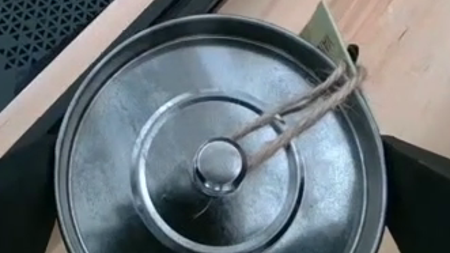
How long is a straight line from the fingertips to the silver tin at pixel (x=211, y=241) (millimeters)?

About 22 mm

